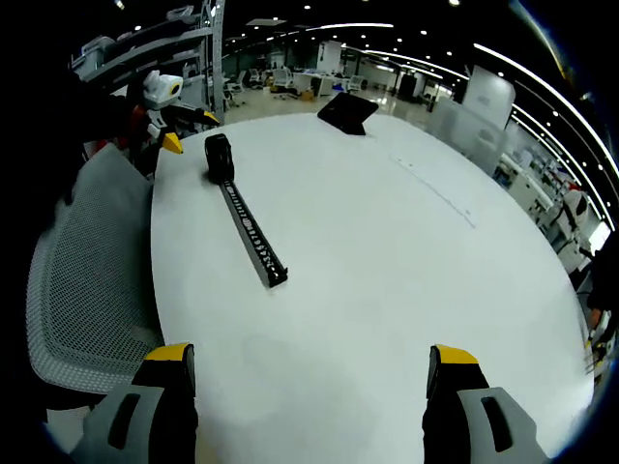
**Question:** How far away from the viewer does the point at (x=389, y=90) sit?
Options: 1324.9 cm | 422.7 cm | 748.4 cm | 2345.6 cm
**Answer:** 422.7 cm

**Question:** Quick sanity check: the point at (x=238, y=402) more than 28 cm out from the camera?
Options: Yes | No
**Answer:** No

**Question:** The point at (x=356, y=199) is how far from the point at (x=297, y=363)?
Options: 47.0 cm | 27.8 cm
**Answer:** 27.8 cm

**Question:** I'm wondering how far the point at (x=389, y=90) is from the point at (x=321, y=173).
Options: 371.5 cm | 1002.7 cm | 226.2 cm | 610.3 cm
**Answer:** 610.3 cm

**Question:** What's the spatial distance between the point at (x=407, y=356) and the point at (x=238, y=402)?
Options: 18.9 cm | 9.1 cm | 39.3 cm
**Answer:** 18.9 cm

**Question:** Determine whether the point at (x=297, y=363) or the point at (x=356, y=199) is closer to the camera.
Options: the point at (x=356, y=199) | the point at (x=297, y=363)
**Answer:** the point at (x=297, y=363)

